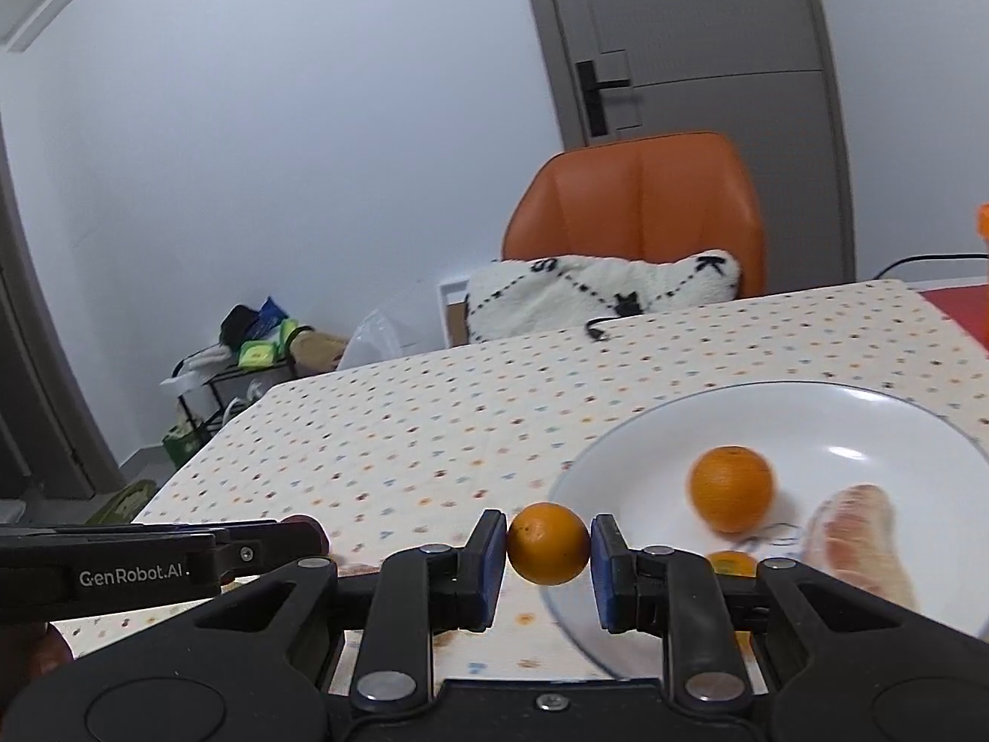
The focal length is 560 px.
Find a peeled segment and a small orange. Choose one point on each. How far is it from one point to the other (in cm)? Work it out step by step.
Peeled segment: pixel (861, 532), depth ~ 20.4 cm
Small orange: pixel (548, 542), depth ~ 12.9 cm
Gap across the image ~ 13.2 cm
Depth gap = 20.4 - 12.9 = 7.5 cm
Straight-line distance = sqrt(gap across the image**2 + depth gap**2) = sqrt(13.2**2 + 7.5**2) = 15.2 cm
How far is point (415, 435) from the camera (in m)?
0.43
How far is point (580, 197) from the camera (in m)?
0.98
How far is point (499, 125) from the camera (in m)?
1.59
